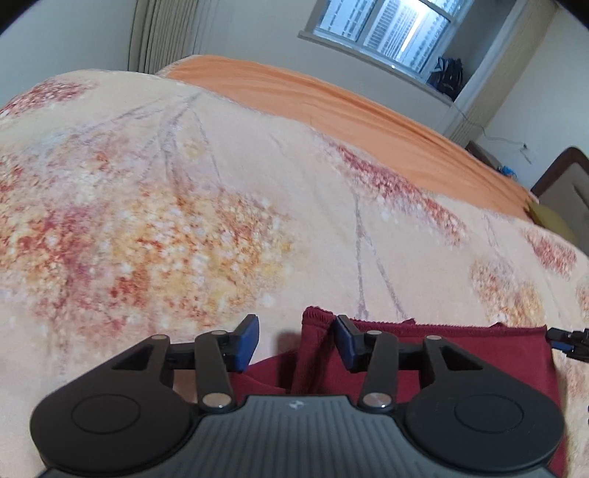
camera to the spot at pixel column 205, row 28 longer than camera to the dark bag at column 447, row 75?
no
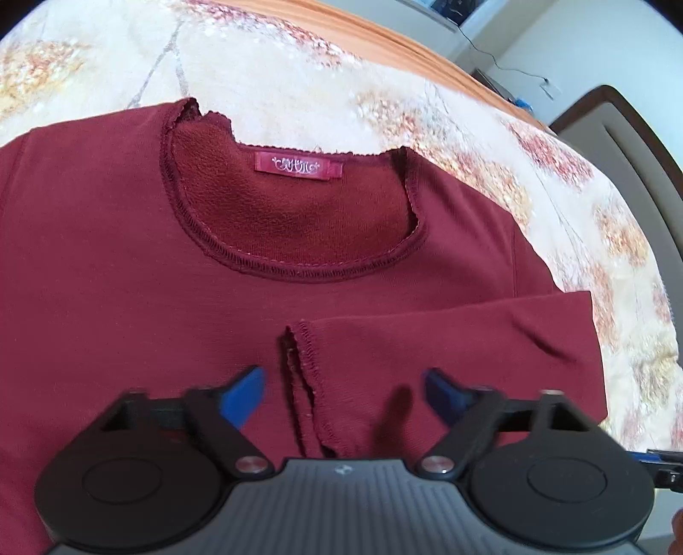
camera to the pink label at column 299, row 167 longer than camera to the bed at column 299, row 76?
no
